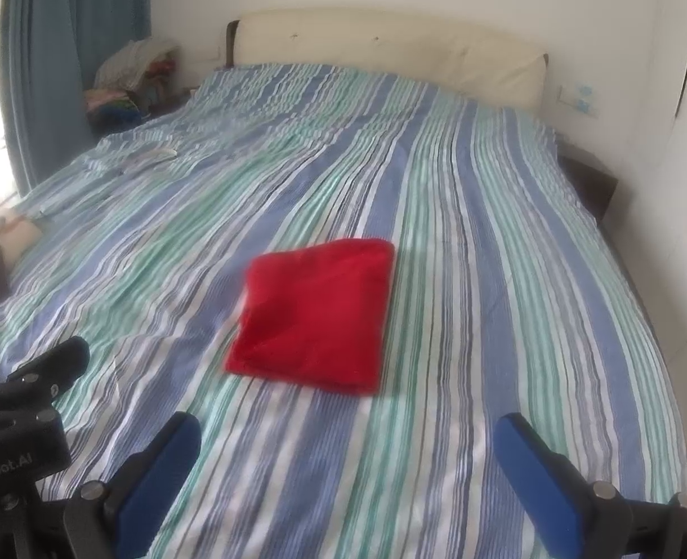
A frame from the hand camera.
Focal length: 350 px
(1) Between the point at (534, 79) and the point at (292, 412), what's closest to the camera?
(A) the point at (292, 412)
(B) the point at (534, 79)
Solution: (A) the point at (292, 412)
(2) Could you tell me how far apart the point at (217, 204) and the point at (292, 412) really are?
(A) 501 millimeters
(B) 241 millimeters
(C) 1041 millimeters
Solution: (A) 501 millimeters
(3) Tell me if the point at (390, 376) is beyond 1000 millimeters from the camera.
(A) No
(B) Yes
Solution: (A) No
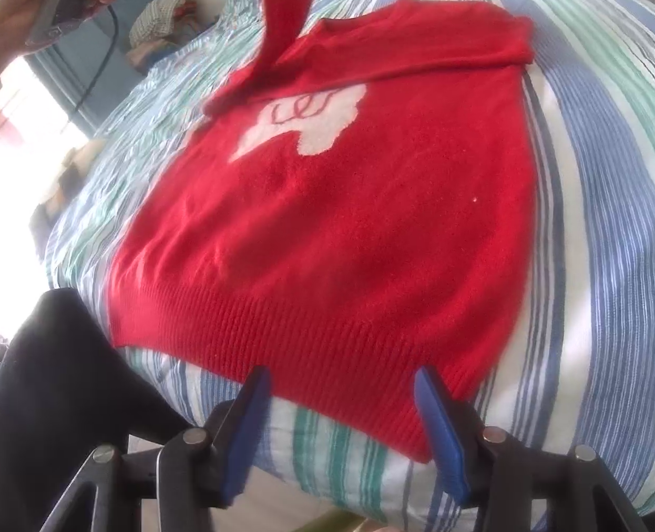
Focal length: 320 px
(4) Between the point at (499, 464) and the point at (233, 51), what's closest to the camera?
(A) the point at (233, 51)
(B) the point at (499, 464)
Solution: (B) the point at (499, 464)
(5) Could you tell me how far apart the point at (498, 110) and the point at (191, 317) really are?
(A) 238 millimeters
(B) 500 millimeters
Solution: (A) 238 millimeters
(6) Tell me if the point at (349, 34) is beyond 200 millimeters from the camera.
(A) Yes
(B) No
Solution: (A) Yes
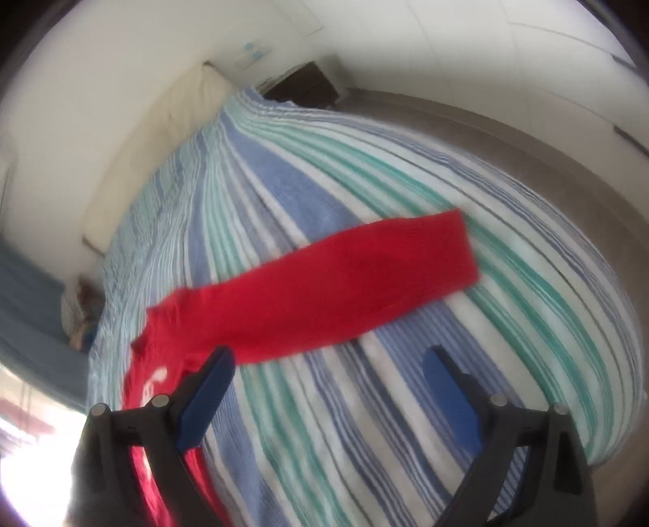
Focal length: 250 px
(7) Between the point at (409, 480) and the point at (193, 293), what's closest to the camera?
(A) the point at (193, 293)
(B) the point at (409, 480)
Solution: (B) the point at (409, 480)
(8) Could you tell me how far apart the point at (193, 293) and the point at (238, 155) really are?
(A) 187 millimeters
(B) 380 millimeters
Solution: (B) 380 millimeters
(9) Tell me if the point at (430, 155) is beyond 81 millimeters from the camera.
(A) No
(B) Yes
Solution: (B) Yes
